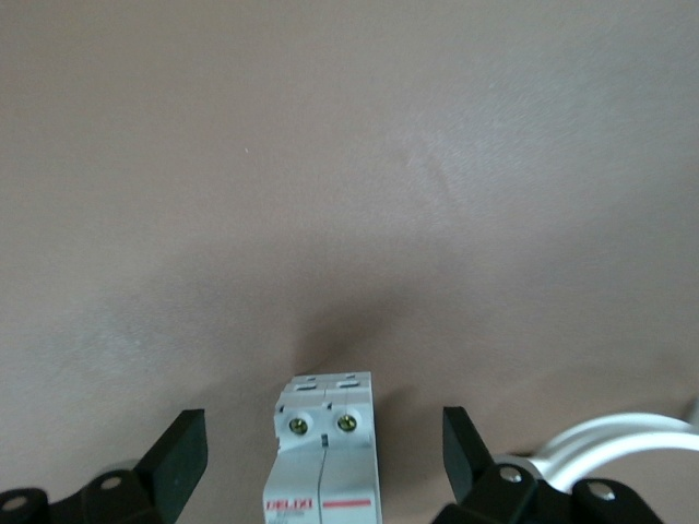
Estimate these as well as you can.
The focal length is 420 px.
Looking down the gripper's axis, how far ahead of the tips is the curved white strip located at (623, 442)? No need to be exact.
Looking down the gripper's axis, the fingertips are behind the curved white strip located at (623, 442) by 13 mm.
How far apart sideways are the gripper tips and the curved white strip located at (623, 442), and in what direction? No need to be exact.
Measured left/right from the fingertips, the curved white strip located at (623, 442) sits 128 mm to the right.
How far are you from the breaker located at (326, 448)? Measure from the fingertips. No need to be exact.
The Euclidean distance from the gripper fingertips to the breaker located at (326, 448) is 12 mm.
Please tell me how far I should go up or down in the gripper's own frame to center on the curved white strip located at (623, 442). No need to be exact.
In end-effector coordinates, the vertical delta from the gripper's pointing axis to the curved white strip located at (623, 442) is 19 mm down.
